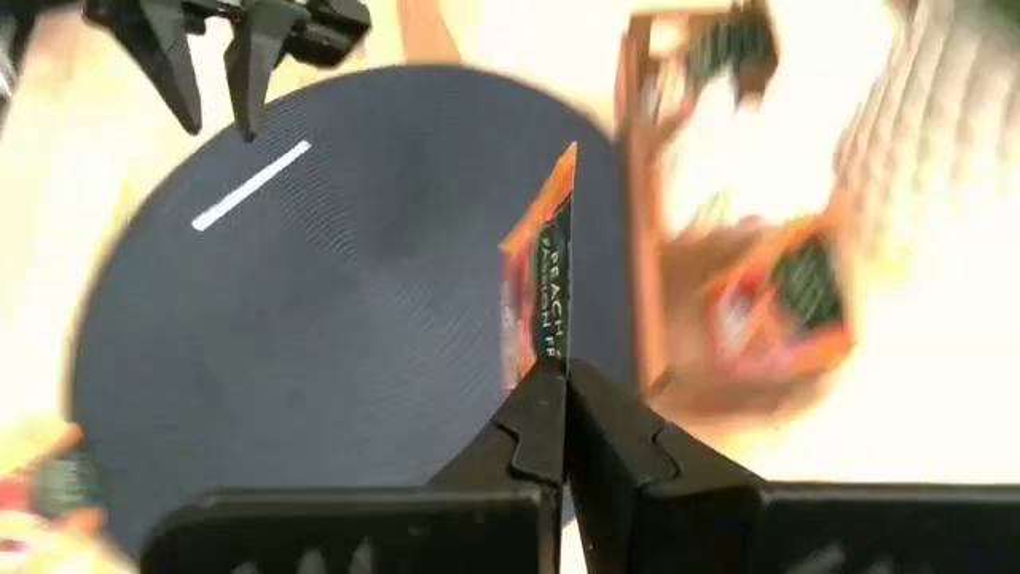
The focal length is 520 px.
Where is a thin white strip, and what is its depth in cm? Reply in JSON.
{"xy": [231, 200], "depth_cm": 35.9}
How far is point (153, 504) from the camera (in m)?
0.274
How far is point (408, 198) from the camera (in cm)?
34.1
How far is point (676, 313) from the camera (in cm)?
27.8
